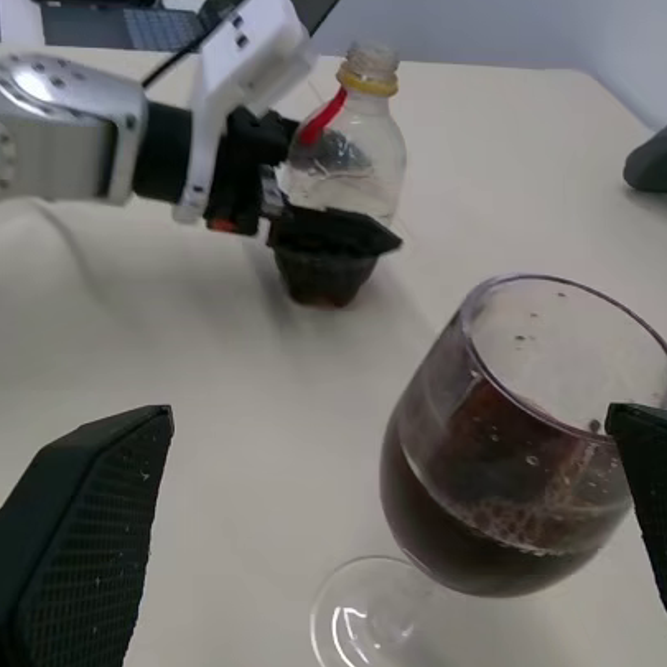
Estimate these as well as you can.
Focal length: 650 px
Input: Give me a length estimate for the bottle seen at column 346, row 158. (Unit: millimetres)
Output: 82 millimetres or so.
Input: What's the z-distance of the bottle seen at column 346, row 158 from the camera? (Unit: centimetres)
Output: Estimated at 33.4 centimetres.
